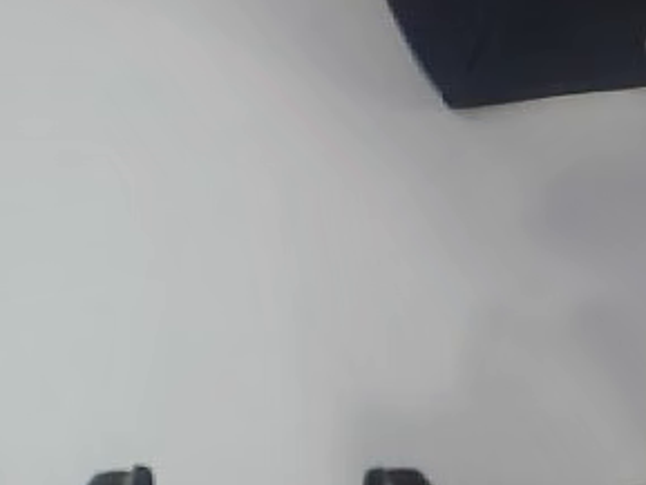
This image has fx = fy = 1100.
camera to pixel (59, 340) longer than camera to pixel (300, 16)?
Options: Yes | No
No
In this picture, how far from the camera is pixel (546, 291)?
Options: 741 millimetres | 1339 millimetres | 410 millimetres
410 millimetres
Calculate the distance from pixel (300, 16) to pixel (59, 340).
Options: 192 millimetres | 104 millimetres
192 millimetres
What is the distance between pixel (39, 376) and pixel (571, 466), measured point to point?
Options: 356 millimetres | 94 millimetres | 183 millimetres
183 millimetres
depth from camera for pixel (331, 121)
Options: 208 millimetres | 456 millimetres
456 millimetres
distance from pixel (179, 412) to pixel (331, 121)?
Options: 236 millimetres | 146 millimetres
146 millimetres
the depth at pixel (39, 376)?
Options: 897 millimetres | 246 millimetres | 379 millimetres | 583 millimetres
379 millimetres
